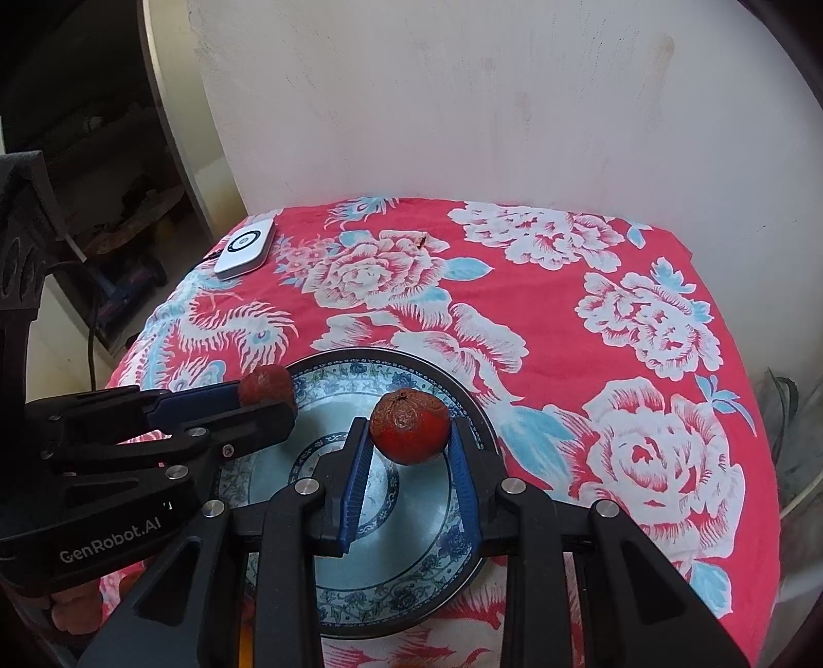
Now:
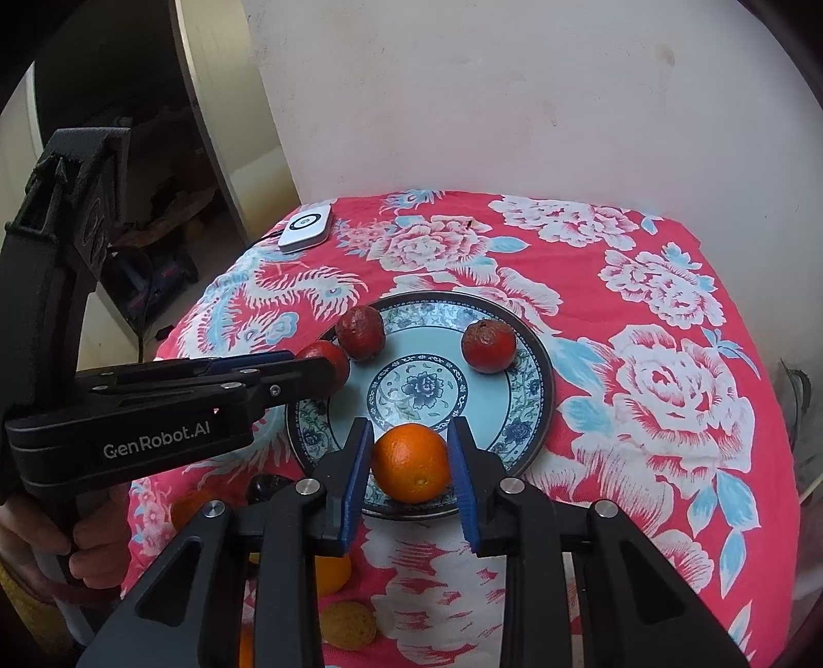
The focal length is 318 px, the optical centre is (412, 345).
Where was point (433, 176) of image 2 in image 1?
[386, 181]
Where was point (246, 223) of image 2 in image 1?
[210, 224]
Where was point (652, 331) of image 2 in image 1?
[638, 388]
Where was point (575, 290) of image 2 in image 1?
[544, 333]
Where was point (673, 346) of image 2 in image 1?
[660, 406]
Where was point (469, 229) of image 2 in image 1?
[422, 248]
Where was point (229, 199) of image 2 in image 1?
[194, 199]
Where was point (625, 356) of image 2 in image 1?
[601, 428]
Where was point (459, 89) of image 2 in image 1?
[415, 80]
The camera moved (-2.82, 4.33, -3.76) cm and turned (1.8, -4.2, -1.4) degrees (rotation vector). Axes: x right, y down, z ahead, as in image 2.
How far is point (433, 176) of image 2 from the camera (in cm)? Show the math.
Match in image 1: (386, 181)
Lens distortion: too large to triangulate
Depth ≈ 36.4 cm
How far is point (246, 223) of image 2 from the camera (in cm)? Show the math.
Match in image 1: (210, 224)
Lens distortion: too large to triangulate
Depth ≈ 128.6 cm
